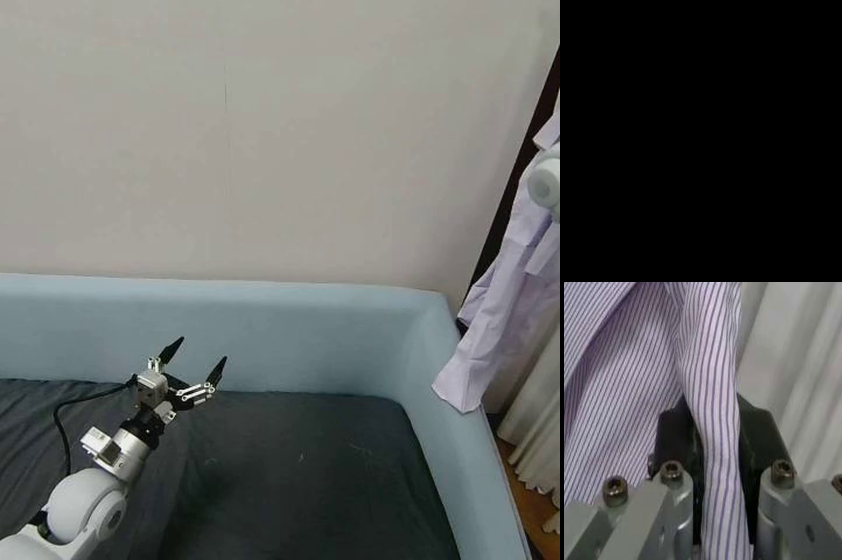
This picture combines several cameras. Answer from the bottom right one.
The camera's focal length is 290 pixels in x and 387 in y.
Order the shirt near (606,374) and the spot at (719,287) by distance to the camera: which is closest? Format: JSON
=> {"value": "spot at (719,287)"}
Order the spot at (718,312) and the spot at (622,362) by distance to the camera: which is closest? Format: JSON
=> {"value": "spot at (718,312)"}
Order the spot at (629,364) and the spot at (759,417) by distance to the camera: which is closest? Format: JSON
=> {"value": "spot at (759,417)"}
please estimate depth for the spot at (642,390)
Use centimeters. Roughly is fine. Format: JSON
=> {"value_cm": 14}
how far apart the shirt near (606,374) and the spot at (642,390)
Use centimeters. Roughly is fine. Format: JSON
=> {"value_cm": 2}
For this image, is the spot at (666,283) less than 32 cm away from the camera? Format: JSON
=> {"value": true}
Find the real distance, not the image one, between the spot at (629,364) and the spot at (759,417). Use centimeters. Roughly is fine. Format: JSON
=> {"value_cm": 7}
